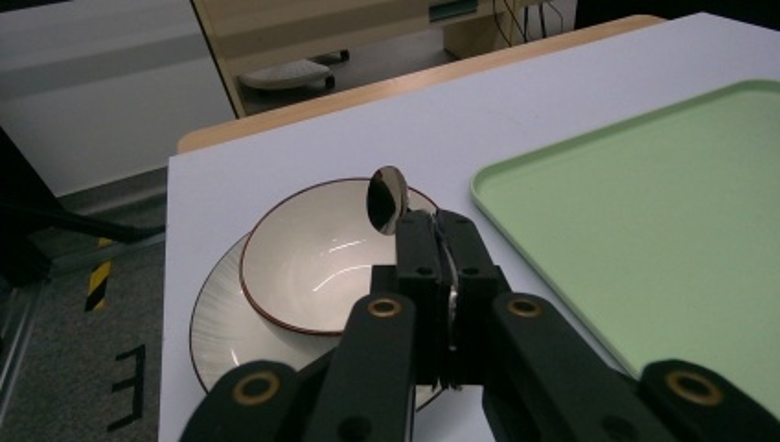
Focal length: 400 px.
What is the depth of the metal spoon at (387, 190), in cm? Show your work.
Real span ≈ 3.3 cm
Opposite edges: (387, 166), (387, 234)
Apparent span = 234 - 166 = 68 px
Depth = focal length · real span / apparent span = 400 · 3.3 / 68 = 19.4 cm
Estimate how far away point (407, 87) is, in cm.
55.7
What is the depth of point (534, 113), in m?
0.439
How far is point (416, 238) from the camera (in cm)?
9.8
